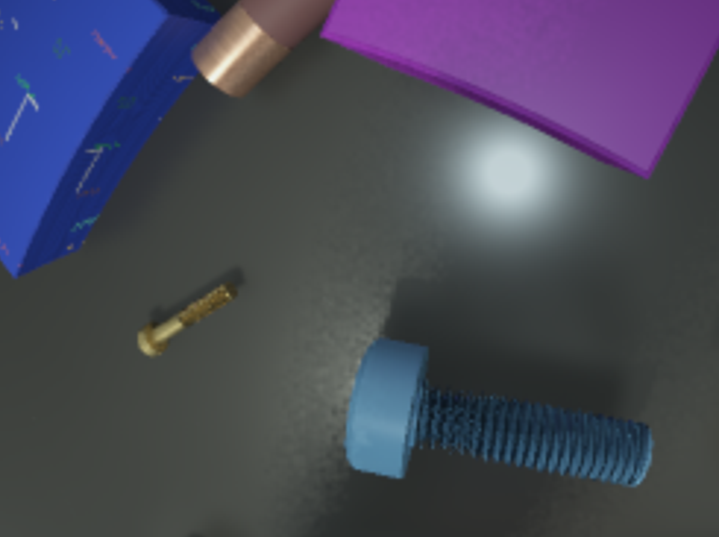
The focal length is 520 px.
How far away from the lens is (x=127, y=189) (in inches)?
6.68

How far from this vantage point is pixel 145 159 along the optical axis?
16.5 cm

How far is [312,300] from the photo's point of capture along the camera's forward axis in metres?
0.16

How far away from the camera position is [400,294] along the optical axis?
154 millimetres

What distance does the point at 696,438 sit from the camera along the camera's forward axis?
0.14 metres

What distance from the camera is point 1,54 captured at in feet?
0.43

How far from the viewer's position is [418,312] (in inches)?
6.05

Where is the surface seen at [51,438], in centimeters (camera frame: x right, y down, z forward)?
(-15.7, 7.1, 22.0)

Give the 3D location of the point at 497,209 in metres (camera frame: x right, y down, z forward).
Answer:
(0.037, -0.017, 0.140)

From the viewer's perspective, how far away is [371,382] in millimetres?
128

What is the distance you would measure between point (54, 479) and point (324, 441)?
16.8cm
